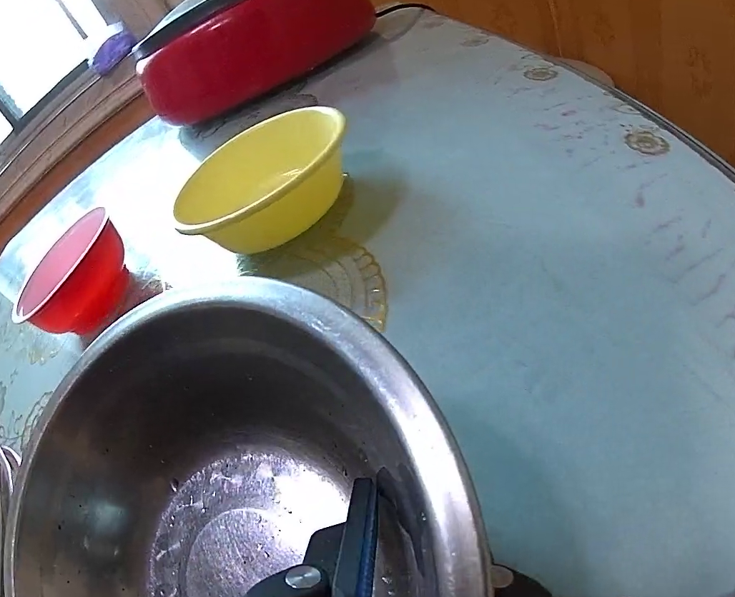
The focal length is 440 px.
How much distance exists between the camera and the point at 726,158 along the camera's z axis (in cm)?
79.0

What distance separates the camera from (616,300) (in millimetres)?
154

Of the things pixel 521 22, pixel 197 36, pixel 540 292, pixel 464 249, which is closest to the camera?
pixel 540 292

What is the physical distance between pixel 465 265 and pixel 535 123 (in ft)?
0.43

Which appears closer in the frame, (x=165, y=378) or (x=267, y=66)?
(x=165, y=378)

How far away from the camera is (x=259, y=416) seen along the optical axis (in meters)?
0.15

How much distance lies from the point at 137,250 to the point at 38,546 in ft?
0.92

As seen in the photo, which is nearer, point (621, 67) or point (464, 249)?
point (464, 249)

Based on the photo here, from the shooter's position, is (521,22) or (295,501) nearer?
(295,501)

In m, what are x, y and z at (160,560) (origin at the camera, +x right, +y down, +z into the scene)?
(-0.087, 0.101, 0.140)

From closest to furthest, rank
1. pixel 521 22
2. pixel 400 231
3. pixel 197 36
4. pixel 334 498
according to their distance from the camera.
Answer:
pixel 334 498 < pixel 400 231 < pixel 197 36 < pixel 521 22

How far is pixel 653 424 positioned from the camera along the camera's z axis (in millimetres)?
119

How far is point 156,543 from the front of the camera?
0.14 m

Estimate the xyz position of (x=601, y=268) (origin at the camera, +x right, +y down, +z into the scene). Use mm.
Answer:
(97, -16, 166)

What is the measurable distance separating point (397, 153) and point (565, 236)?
0.13 meters

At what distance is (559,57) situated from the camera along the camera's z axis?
1.36 metres

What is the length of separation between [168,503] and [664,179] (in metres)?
0.28

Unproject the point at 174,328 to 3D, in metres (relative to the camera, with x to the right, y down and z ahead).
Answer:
(-0.067, 0.009, 0.143)

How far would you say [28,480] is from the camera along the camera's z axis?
0.12m

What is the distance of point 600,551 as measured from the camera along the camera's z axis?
10.1 cm

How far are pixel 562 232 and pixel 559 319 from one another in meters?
0.05

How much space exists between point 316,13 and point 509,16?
1178mm

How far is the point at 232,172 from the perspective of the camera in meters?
0.29
